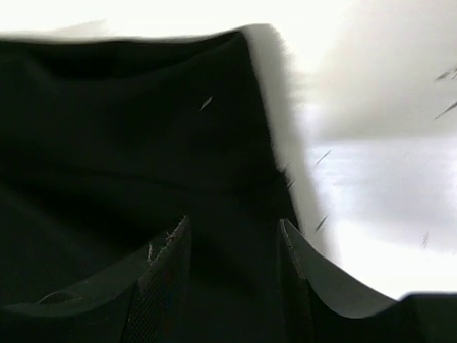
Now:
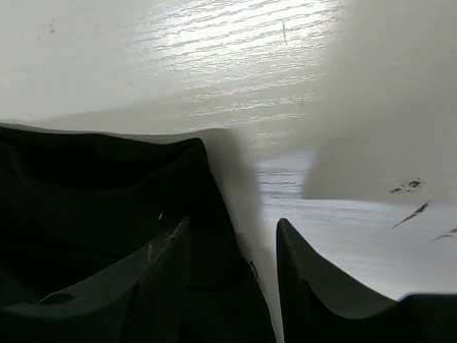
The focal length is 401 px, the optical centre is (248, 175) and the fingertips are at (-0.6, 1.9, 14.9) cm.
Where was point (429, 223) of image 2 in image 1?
out of view
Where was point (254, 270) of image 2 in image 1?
[288, 178]
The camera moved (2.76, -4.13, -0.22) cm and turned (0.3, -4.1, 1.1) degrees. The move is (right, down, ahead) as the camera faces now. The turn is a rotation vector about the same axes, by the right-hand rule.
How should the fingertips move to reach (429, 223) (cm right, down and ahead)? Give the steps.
Same point in image 1: out of view, so can't triangulate
Depth by eye ≈ 14.2 cm
Right of the camera = (x − centre x) × depth ÷ focal length = (429 − 248) × 14.2 ÷ 401 = 6.4 cm
Down from the camera = (y − centre y) × depth ÷ focal length = (223 − 175) × 14.2 ÷ 401 = 1.7 cm
Offset = (right, down, depth) − fingertips = (6.4, 1.7, 14.2) − (-0.6, 1.9, 14.9) = (7.0, -0.2, -0.7) cm
Between the fingers? no
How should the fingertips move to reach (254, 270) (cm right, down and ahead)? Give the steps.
Same point in image 1: (288, 178)
Lens distortion: small
Corrected for the turn = (288, 178) rotated by (-0.3, 4.1, -1.1) degrees = (317, 179)
Parallax in y = 179 − 270 = -91 px
Pixels from centre = 179 − 175 = 4 px
Depth = (focal length × move down − pixels from centre × move ahead) ÷ parallax = (401 × (-4.13) − 4 × (-0.22)) ÷ (-91) = (-1656.13 − (-0.88)) ÷ (-91) = -1655.25 ÷ (-91) = 18.2 cm
Right of the camera = (x − centre x) × depth ÷ focal length = (254 − 248) × 18.2 ÷ 401 = 0.3 cm
Down from the camera = (y − centre y) × depth ÷ focal length = (270 − 175) × 18.2 ÷ 401 = 4.3 cm
Offset = (right, down, depth) − fingertips = (0.3, 4.3, 18.2) − (-0.6, 1.9, 14.9) = (0.9, 2.4, 3.3) cm
Between the fingers? no
